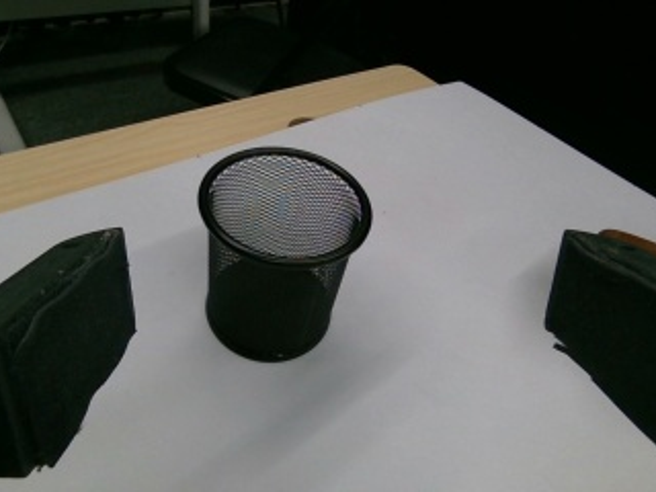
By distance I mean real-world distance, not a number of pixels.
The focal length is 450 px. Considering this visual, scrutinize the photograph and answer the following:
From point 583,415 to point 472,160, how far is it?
0.27m

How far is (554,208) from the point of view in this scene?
0.44m

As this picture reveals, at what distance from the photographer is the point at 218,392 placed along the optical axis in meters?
0.25

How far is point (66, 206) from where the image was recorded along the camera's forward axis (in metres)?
0.33

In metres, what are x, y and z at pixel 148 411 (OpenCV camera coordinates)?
(-0.098, 0.090, 0.239)

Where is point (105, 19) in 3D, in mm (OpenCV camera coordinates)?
(-970, -989, 1892)

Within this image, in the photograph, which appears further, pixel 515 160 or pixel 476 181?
pixel 515 160

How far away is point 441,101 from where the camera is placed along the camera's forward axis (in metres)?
0.55

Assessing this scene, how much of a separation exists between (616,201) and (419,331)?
1.004ft

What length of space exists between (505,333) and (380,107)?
0.977 feet

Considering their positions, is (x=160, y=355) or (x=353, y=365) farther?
(x=353, y=365)

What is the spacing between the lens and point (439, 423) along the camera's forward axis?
0.878 ft

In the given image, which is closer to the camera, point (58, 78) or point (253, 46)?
point (253, 46)

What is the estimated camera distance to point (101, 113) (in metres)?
1.47

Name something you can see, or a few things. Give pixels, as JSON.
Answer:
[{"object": "cup", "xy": [281, 253]}]

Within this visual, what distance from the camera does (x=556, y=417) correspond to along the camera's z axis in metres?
0.29

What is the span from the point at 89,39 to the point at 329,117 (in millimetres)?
1767

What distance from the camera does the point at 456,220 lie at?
1.316 feet
